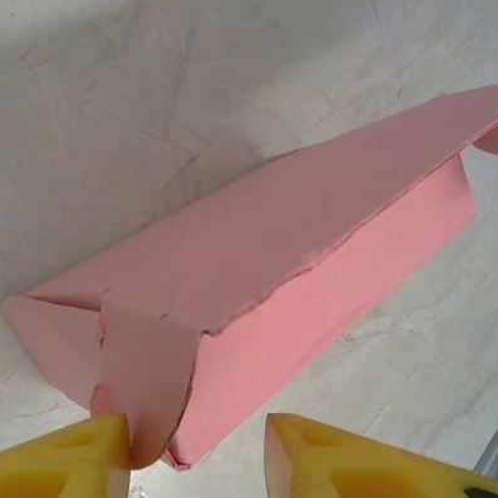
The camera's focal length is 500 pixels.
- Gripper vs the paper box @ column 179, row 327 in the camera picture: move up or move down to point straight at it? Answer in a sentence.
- Aiming the end effector at the paper box requires, in the camera image, a move up.
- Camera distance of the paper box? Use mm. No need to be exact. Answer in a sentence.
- Measured from the camera, the paper box is 86 mm away.
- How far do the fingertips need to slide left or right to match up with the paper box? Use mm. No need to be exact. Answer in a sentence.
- To be in line with the paper box, the fingertips should slide 3 mm to the left.
